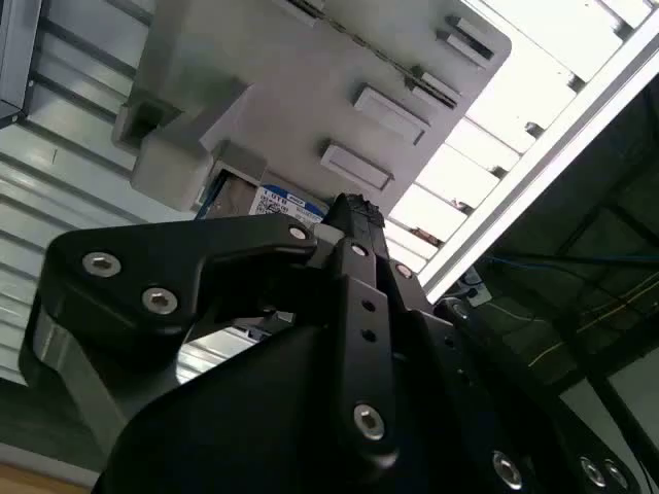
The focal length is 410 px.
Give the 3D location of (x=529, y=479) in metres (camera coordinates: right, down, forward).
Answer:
(0.033, 0.039, 0.067)

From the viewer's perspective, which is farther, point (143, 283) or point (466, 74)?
point (466, 74)

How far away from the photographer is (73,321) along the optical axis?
0.218ft

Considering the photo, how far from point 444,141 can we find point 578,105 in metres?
0.10

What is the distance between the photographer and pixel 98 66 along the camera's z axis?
11.44 inches

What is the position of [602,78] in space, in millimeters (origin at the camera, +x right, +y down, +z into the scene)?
(197, -119, 289)

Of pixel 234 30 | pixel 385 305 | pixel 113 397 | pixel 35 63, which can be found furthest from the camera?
pixel 35 63

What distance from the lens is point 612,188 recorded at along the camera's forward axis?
118.7 cm

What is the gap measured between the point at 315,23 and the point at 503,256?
1190 mm

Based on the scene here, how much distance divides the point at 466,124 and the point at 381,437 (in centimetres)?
29.1

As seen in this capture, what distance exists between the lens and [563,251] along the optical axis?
50.89 inches

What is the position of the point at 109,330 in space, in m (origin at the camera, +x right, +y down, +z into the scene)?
(-0.035, 0.014, 0.065)

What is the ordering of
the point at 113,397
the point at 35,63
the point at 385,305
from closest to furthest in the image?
the point at 113,397 < the point at 385,305 < the point at 35,63

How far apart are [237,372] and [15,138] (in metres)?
0.36

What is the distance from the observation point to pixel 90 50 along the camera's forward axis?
28.5 cm

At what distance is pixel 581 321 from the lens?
4.702 feet

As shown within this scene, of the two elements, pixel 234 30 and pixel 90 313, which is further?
pixel 234 30

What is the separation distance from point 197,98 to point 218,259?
9.57 inches

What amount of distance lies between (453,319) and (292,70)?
0.746 feet

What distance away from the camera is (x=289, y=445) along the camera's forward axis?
0.206ft

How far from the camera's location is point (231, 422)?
6.2cm

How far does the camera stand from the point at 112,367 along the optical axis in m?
0.07
